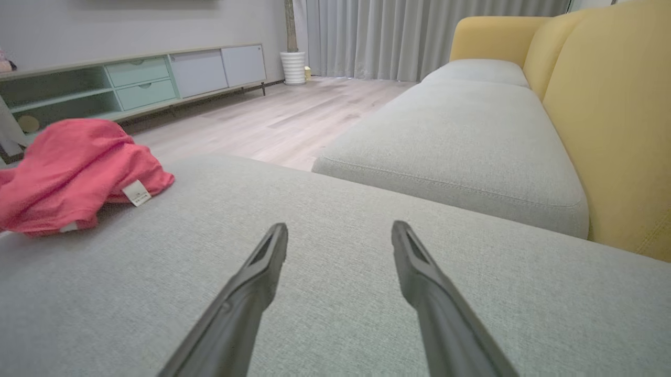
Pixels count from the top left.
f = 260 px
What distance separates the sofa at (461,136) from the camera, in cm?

58.8cm

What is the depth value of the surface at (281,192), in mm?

387mm

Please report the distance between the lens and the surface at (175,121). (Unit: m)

2.094m

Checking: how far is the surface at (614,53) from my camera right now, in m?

0.553m

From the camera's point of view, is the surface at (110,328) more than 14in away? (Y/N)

N

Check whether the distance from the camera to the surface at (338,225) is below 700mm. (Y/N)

Y

